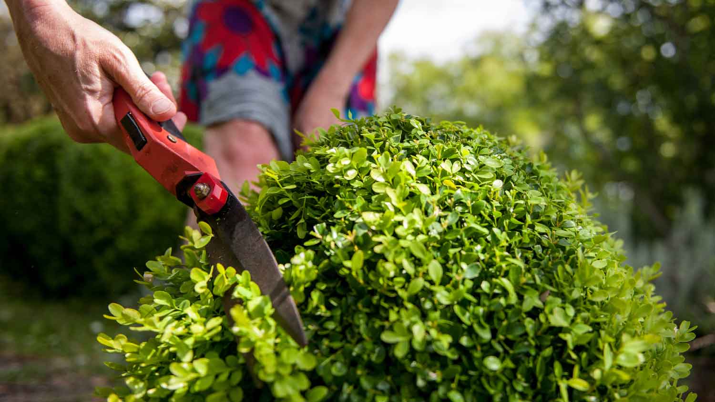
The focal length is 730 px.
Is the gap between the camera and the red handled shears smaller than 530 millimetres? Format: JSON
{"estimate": false}
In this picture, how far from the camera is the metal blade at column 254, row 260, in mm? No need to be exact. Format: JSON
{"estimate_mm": 645}
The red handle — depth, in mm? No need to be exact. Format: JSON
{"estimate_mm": 699}
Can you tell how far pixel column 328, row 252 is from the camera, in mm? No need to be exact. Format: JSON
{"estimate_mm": 618}
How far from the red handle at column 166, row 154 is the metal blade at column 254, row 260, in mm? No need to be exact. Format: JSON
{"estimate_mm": 144}
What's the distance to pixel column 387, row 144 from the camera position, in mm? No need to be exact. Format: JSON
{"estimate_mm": 680}
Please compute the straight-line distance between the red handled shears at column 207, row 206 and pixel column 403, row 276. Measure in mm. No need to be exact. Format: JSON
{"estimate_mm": 196}
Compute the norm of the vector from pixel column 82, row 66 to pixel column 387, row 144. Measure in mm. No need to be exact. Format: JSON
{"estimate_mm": 329}
